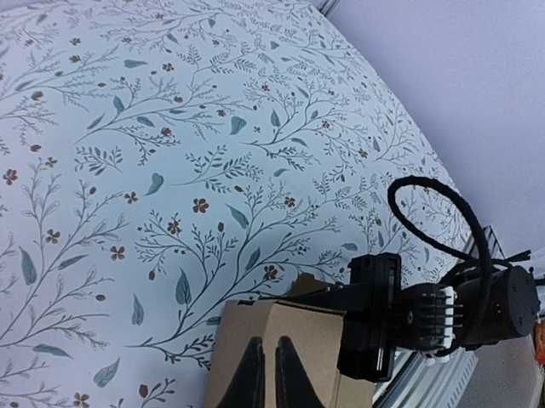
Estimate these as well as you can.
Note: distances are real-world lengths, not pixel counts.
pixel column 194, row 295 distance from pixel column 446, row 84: 67 centimetres
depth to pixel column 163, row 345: 21 centimetres
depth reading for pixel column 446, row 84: 55 centimetres
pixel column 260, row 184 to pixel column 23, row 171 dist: 25 centimetres
